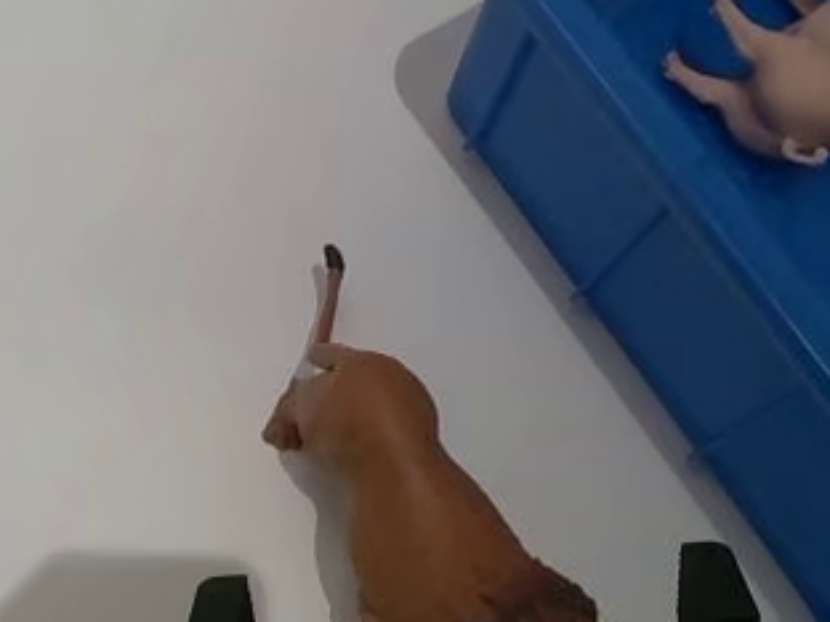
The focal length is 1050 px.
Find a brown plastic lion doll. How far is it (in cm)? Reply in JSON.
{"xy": [400, 477], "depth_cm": 18.0}
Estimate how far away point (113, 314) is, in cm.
23.0
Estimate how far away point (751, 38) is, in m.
0.267
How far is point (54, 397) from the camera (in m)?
0.220
